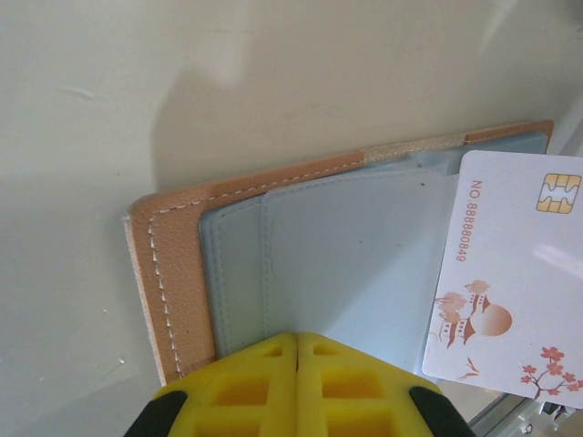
**Question:** Sideways adjustment for the white credit card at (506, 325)?
**Answer:** Right: 66 mm.

**Question:** fingertips to the white credit card, forward component along the gripper's pointing direction only?
**Answer:** 17 mm.

